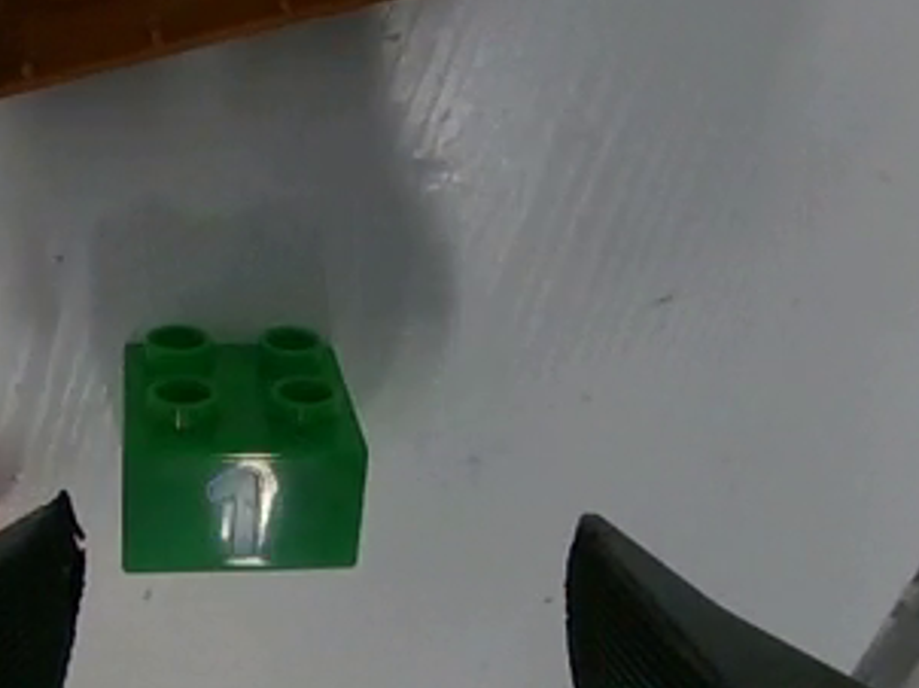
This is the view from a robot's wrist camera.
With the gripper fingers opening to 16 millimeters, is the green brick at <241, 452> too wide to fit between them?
yes

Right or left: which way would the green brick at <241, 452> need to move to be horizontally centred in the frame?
right

